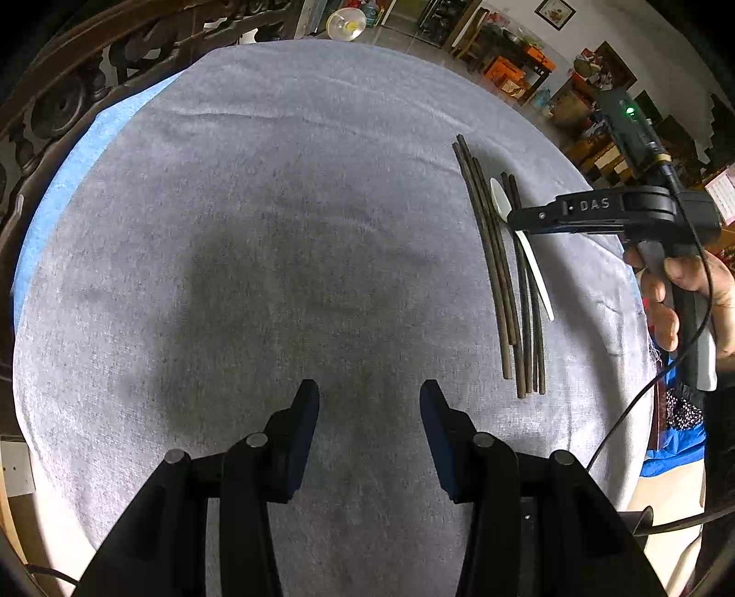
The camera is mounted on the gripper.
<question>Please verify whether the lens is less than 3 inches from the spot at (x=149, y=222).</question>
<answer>no</answer>
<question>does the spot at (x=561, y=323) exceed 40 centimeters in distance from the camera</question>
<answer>no</answer>
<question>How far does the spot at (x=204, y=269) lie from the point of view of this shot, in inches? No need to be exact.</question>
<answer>6 inches</answer>
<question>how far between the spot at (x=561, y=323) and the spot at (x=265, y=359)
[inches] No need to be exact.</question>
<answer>11 inches</answer>
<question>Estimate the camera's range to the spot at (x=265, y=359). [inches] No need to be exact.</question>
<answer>6 inches</answer>
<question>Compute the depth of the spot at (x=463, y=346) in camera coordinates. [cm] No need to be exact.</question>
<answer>20 centimeters</answer>
